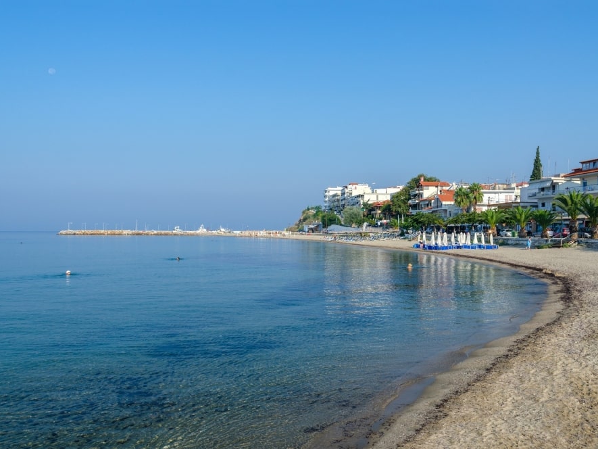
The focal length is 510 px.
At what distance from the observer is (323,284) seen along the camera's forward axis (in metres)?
32.0

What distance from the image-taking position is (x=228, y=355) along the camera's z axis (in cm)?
1400

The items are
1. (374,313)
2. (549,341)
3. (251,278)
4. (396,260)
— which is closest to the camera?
(549,341)

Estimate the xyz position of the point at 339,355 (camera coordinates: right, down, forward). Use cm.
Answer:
(110, 356, 1374)

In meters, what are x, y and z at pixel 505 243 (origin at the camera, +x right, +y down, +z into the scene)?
(25.34, 2.30, 62.26)

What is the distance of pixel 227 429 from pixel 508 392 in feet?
17.3

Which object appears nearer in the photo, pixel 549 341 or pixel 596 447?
pixel 596 447

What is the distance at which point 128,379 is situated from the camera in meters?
11.9

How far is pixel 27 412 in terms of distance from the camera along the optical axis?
985cm

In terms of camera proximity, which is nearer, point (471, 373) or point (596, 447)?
point (596, 447)

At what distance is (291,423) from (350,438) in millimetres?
1237

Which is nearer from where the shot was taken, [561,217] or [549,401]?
[549,401]

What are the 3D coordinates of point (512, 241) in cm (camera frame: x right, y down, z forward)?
(2578, 202, 6114)

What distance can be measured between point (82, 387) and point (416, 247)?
62197 millimetres

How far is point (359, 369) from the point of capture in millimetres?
12295

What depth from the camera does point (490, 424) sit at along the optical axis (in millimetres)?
8018

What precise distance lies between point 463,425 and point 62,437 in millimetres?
6725

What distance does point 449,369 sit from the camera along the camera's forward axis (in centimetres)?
1186

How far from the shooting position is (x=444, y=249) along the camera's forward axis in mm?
61961

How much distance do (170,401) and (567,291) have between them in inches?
827

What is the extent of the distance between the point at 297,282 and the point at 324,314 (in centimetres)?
1290

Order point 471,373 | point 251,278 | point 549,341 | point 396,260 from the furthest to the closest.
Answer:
point 396,260, point 251,278, point 549,341, point 471,373

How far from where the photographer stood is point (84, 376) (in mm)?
12219
